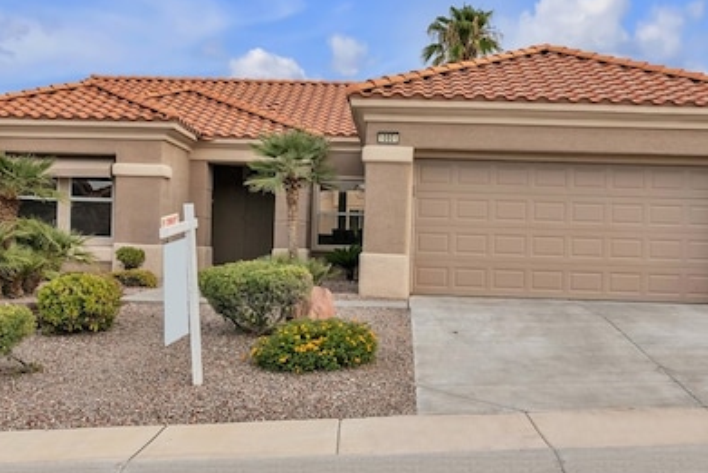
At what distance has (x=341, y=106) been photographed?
23.3 meters

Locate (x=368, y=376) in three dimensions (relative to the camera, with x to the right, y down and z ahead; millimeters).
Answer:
(170, 1642, 9218)

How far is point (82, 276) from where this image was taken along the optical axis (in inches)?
439

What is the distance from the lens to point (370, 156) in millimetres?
14266

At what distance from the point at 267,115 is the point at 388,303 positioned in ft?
30.4

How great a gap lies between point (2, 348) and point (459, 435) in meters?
5.23

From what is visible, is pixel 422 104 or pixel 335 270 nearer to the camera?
pixel 422 104

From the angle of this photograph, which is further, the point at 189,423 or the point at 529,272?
the point at 529,272

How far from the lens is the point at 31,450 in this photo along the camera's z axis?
716 centimetres

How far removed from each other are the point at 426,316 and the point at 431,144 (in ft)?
11.4

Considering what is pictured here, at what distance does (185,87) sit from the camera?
2416cm

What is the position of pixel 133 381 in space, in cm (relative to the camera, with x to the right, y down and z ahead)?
(-258, 169, 912)

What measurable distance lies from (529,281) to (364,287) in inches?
118

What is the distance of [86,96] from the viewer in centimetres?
1886

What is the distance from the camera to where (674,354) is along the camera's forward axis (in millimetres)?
10179

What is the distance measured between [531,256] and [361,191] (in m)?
6.12

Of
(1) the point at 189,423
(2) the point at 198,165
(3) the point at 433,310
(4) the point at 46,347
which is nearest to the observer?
(1) the point at 189,423

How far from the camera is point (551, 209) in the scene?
14.5 metres

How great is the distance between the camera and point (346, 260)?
57.6ft

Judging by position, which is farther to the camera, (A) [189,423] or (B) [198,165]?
(B) [198,165]

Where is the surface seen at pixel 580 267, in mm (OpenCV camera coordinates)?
(4108, 563, 14345)

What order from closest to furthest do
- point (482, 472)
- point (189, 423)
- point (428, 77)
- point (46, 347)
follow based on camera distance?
point (482, 472) → point (189, 423) → point (46, 347) → point (428, 77)

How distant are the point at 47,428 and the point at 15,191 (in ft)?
20.5
